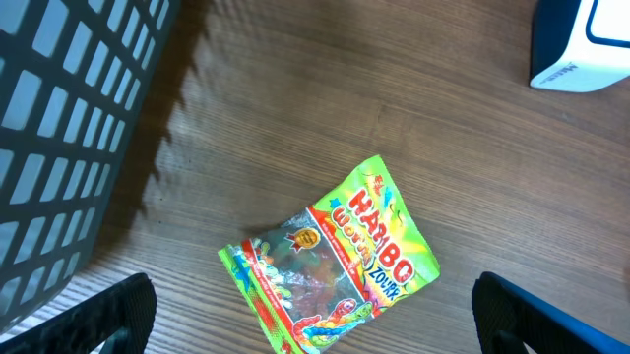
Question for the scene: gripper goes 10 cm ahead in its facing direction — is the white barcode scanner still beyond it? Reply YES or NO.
YES
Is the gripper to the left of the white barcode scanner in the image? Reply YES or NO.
YES
